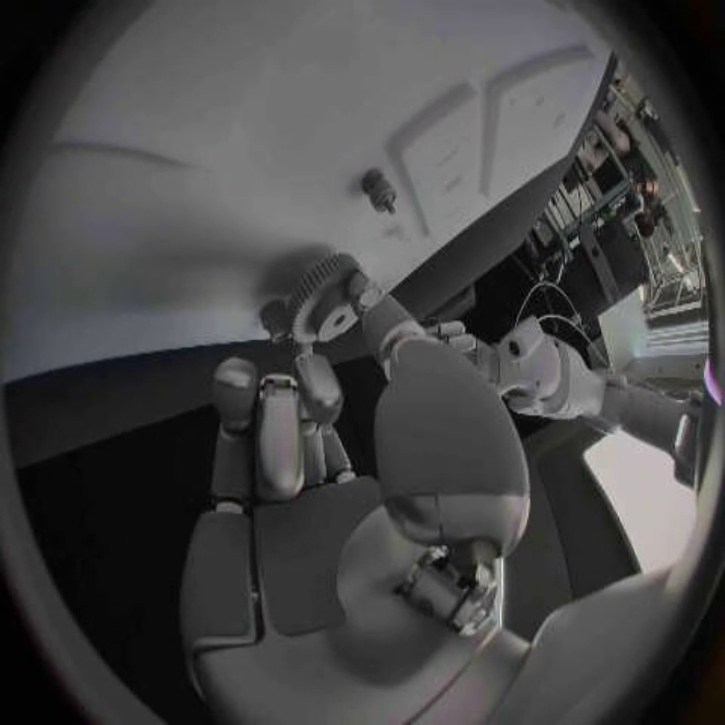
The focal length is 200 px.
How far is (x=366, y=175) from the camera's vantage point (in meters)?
0.090

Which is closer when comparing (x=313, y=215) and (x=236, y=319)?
(x=313, y=215)

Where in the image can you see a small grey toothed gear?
(319, 286)

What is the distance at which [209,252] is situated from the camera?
77 millimetres

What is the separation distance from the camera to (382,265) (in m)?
0.188

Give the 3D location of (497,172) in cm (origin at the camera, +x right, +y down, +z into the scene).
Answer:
(12.3, -13.2, 12.3)

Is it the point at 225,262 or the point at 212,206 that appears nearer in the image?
the point at 212,206

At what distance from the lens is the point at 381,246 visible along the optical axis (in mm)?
159

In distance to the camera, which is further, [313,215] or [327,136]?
[313,215]

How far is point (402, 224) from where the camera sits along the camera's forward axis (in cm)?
14.4

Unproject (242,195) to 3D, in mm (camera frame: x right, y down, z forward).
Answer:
(-47, -54, 65)

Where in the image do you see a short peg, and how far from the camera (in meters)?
[378, 188], 0.090 meters

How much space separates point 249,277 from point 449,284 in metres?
0.430

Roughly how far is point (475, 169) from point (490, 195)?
0.067m

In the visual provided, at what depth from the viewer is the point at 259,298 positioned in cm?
13.0

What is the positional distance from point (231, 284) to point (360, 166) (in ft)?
0.288

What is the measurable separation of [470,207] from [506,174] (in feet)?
0.155

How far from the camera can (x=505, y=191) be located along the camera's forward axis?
15.7 centimetres

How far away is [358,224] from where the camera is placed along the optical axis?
0.400 feet
